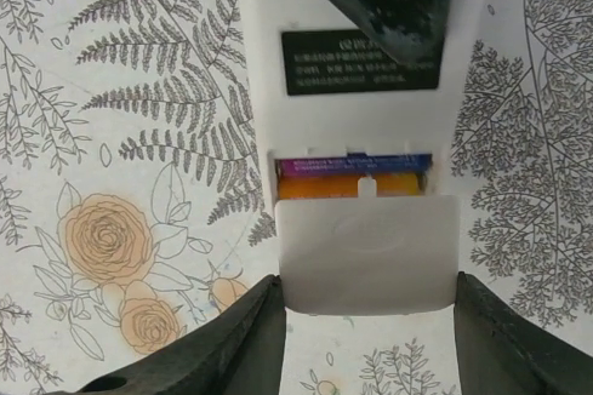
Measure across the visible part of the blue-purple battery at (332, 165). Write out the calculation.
True span ≈ 4.2 cm
Edge pixels: (278, 167), (431, 162)
Span in the image = √((431 − 278)² + (167 − 162)²) = 153 px
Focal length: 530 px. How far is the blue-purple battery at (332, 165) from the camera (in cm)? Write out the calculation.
Depth = focal length × true span / span in the image = 530 × 4.2 / 153 = 14.5 cm
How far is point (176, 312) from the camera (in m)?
0.23
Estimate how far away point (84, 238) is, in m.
0.22
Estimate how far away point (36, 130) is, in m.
0.21
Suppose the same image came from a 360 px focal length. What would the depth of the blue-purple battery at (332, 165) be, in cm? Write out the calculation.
Depth = focal length × true span / span in the image = 360 × 4.2 / 153 = 9.9 cm
